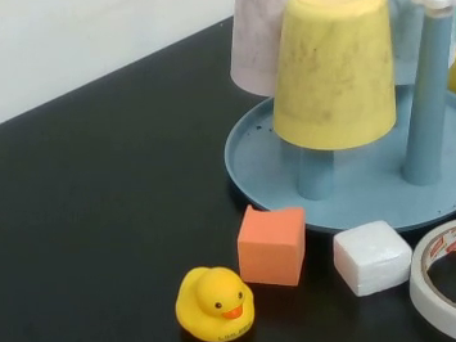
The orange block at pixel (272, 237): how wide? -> About 3.9 cm across.
